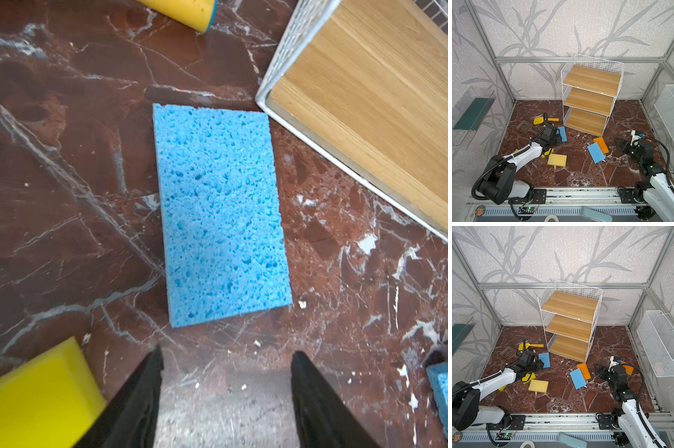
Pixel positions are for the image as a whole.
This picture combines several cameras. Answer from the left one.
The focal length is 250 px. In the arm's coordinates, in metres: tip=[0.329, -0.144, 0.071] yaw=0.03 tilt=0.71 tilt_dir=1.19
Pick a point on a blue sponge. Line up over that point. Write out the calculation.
Blue sponge: at (222, 213)
Spot straight below the gripper: (187, 329)
Gap right in the image ~ 0.017 m
Gap up in the image ~ 0.067 m
Image right, in the arm's axes = (cos(yaw), sin(yaw)) = (cos(0.03), sin(0.03)) = (1.000, 0.030)
Image up, in the arm's axes = (-sin(yaw), cos(yaw)) = (-0.030, 1.000)
Move = gap right * image right + gap up * image up = 0.017 * (1.000, 0.030) + 0.067 * (-0.030, 1.000) = (0.015, 0.068) m
Goal = tip + move = (0.329, -0.144) + (0.015, 0.068) = (0.344, -0.076) m
Distance to move = sqrt(0.015**2 + 0.068**2) = 0.070 m
Lined up before the move (within 0.02 m)? 0.070 >= 0.02, so no
